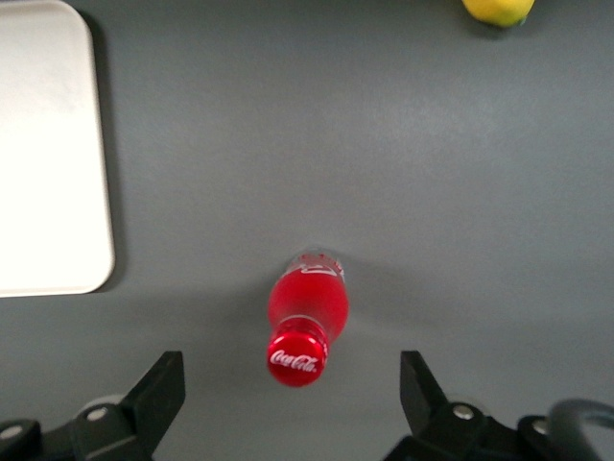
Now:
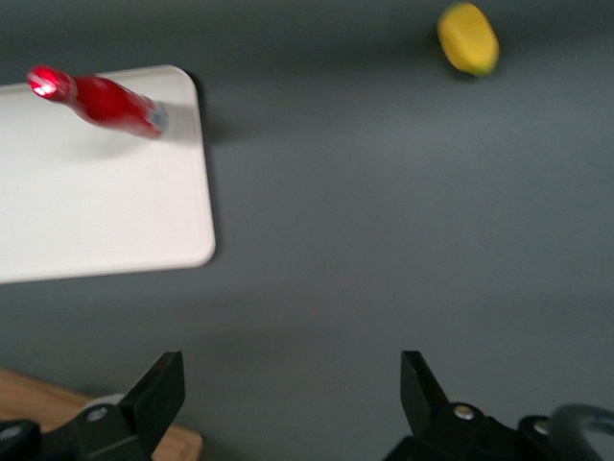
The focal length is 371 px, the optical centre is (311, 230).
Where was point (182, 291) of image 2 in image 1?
[69, 329]
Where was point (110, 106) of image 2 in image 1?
out of view
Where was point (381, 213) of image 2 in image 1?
[357, 226]
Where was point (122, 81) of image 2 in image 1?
out of view
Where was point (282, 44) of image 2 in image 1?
out of view
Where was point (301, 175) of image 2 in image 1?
[243, 166]
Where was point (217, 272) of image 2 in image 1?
[119, 303]
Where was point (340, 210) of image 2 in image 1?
[297, 219]
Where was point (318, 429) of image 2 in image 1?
out of view
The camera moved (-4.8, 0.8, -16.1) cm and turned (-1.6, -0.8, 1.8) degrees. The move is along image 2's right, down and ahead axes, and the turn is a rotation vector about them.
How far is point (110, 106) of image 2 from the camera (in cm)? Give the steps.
Same point in image 1: out of view, so can't triangulate
Estimated depth ≈ 39.2 cm
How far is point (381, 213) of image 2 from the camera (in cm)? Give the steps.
Same point in image 1: (357, 226)
Lens distortion: small
Without the rotation = (357, 226) rotated by (1.6, 0.8, -1.8) degrees = (362, 214)
Disparity in x = 362 − 381 = -19 px
Pixels from centre = 362 − 311 = 51 px
Depth = (focal length × move right − pixels from centre × move ahead) ÷ disparity = (371 × (-4.8) − 51 × (-16.1)) ÷ (-19) = (-1780.8 − (-821.1)) ÷ (-19) = -959.7 ÷ (-19) = 50.5 cm
